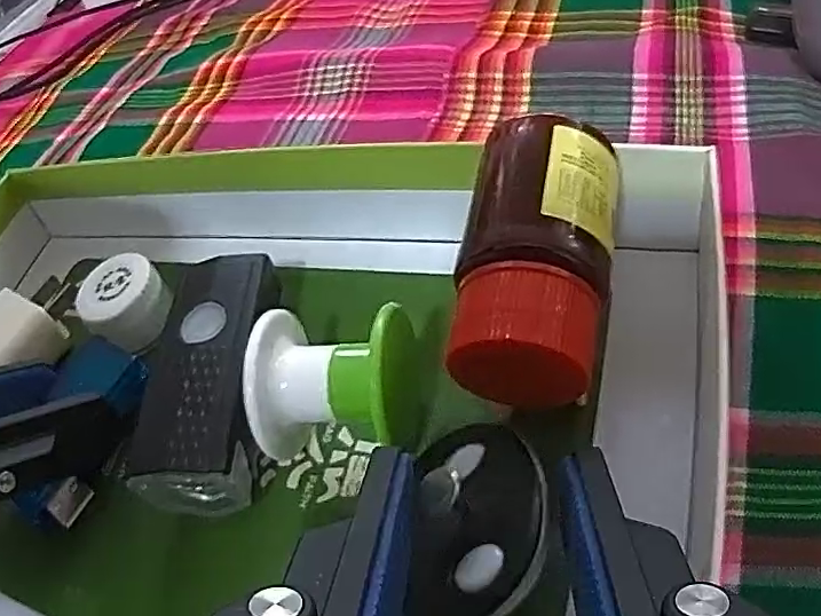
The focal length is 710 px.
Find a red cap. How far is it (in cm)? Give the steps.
Pixel: (526, 322)
Edge pixels: (452, 322), (596, 349)
Size in pixels = sqrt((596 - 452)^2 + (349 - 322)^2) = 147 px
Real size: about 2.6 cm
Distance = focal length * real size / size in pixels = 710 * 2.6 / 147 = 12.6 cm
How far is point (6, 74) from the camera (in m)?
0.387
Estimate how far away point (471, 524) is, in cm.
11.9
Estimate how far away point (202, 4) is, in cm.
37.7
